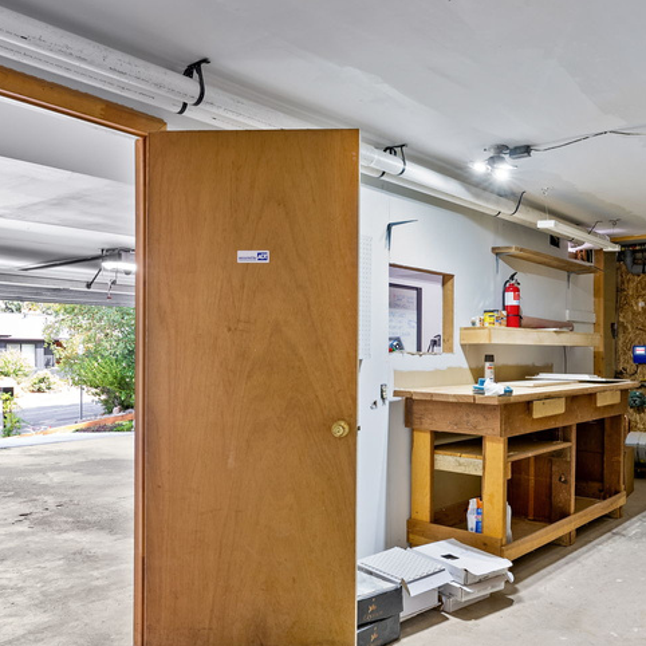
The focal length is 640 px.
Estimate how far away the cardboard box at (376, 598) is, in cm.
290.2
